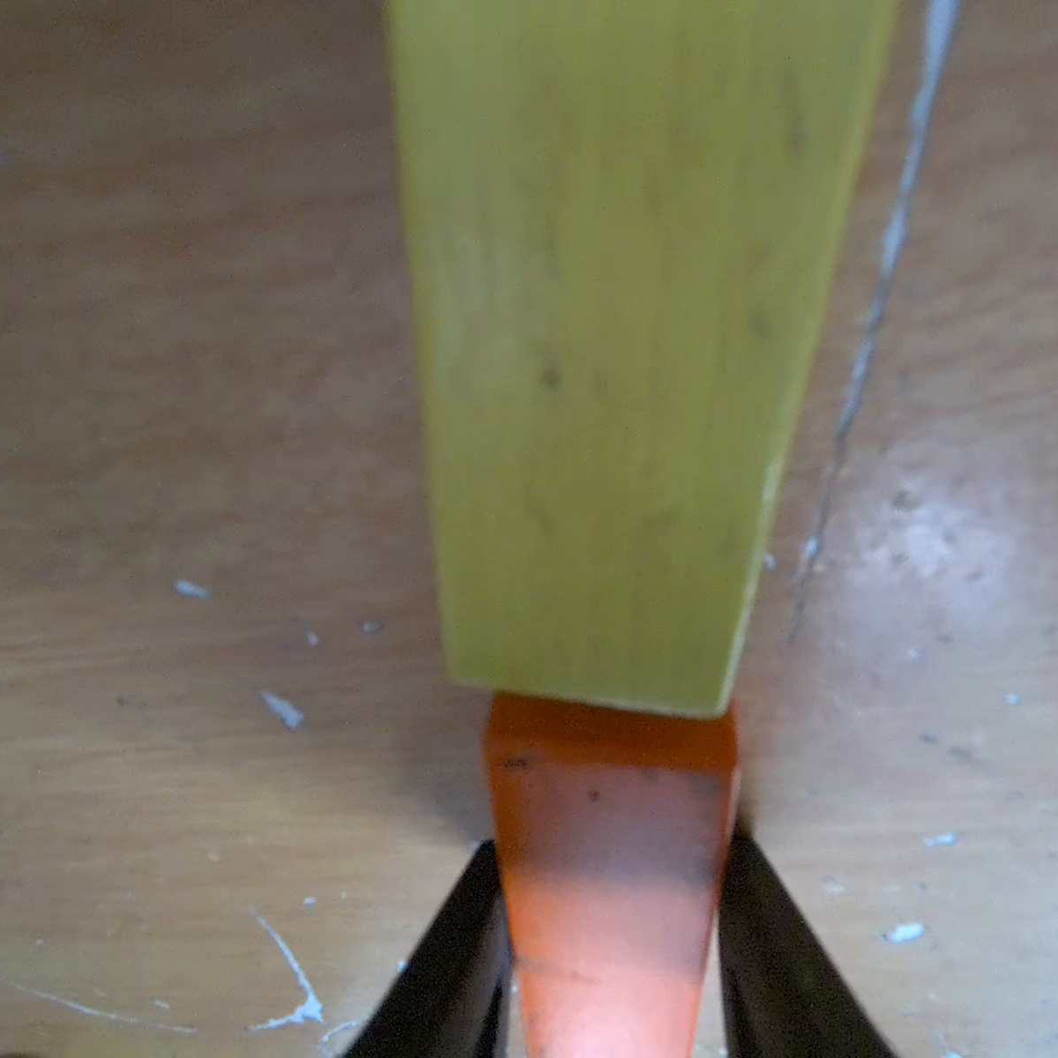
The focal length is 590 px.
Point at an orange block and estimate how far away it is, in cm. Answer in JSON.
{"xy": [613, 787], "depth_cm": 6.6}
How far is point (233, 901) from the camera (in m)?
0.112
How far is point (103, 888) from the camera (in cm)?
11.2
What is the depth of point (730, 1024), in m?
0.089
